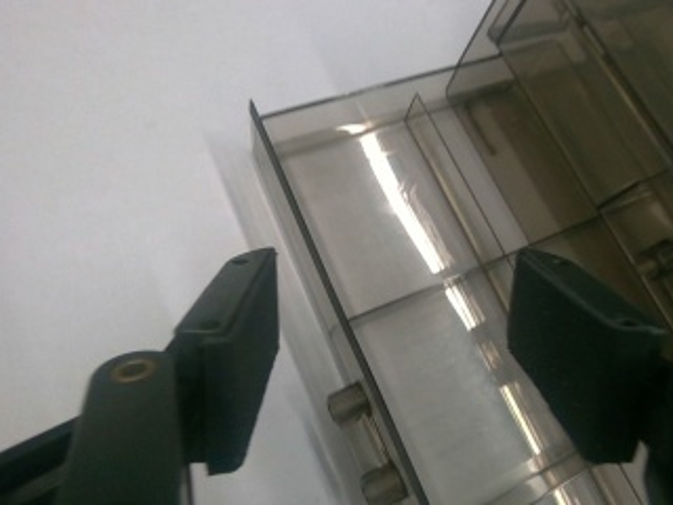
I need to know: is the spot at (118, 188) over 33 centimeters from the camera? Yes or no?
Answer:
no
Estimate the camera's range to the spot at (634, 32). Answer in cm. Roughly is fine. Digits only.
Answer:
12
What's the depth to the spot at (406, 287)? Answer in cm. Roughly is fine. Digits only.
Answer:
17
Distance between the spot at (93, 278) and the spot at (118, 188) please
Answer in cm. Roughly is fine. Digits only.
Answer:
3
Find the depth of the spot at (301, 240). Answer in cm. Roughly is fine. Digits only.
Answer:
17
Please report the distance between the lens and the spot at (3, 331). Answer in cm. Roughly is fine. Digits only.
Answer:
14
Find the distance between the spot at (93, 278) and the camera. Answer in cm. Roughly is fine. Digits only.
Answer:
15
